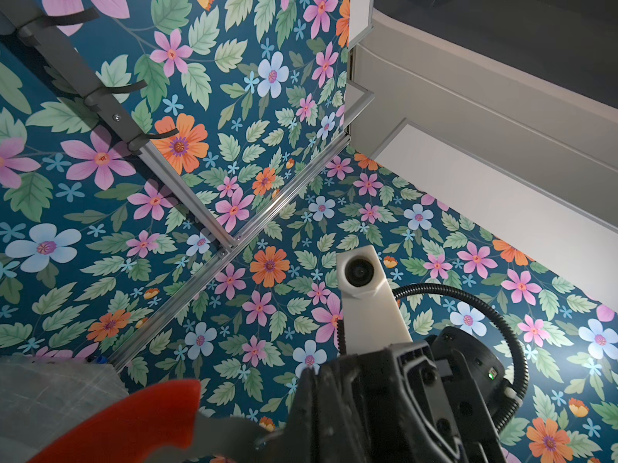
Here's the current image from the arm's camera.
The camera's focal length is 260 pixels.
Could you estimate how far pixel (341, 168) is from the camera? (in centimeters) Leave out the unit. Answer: 91.1
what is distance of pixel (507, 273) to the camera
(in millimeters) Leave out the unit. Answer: 699
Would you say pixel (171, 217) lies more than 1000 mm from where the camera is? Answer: no
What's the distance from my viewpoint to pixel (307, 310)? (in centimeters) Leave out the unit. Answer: 71.7
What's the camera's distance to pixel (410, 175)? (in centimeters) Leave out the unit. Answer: 91.3
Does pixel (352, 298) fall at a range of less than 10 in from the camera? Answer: yes
